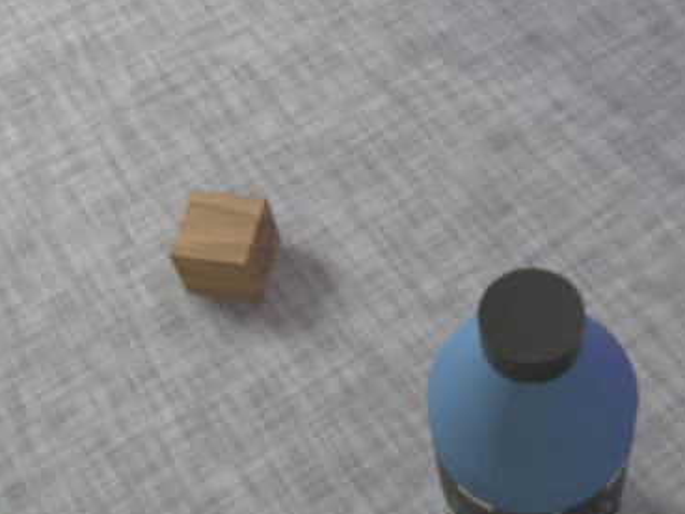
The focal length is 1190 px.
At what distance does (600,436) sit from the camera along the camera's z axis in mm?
349

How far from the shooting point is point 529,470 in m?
0.349

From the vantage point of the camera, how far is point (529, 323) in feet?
1.065

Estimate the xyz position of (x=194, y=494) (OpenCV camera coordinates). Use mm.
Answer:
(-60, 97, 497)

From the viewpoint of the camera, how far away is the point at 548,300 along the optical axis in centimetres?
32.7

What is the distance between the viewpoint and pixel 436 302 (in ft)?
1.729

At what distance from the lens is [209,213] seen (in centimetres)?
52.6

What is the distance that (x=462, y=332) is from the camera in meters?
0.372

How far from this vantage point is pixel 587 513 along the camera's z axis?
1.242ft

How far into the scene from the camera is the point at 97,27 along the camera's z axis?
25.20 inches
